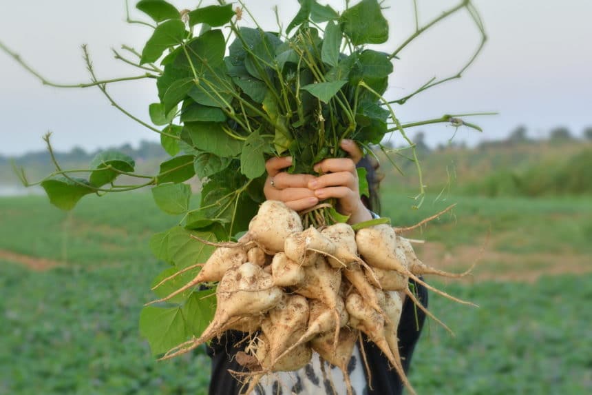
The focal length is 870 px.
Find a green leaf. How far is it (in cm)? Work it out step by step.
Pixel: (208, 70)
Endpoints: (202, 34), (215, 106)
Size in pixels = √((215 − 202)² + (106 − 34)²) = 73 px
Physical size ≈ 11.3 cm
Distance from the camera = focal length × physical size ÷ size in pixels = 870 × 11.3 ÷ 73 = 134.7 cm
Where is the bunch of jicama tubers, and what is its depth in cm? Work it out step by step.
Pixel: (308, 291)
Endpoints: (160, 300), (465, 272)
Size in pixels = √((465 − 160)² + (300 − 272)²) = 306 px
Physical size ≈ 47.4 cm
Distance from the camera = focal length × physical size ÷ size in pixels = 870 × 47.4 ÷ 306 = 134.8 cm
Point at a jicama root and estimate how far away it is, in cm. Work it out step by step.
Pixel: (236, 302)
Endpoints: (160, 358), (268, 274)
Size in pixels = √((268 − 160)² + (358 − 274)²) = 137 px
Physical size ≈ 20.6 cm
Distance from the camera = focal length × physical size ÷ size in pixels = 870 × 20.6 ÷ 137 = 130.8 cm
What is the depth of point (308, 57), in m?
1.355
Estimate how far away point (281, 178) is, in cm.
138.3
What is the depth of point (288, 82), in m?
1.347
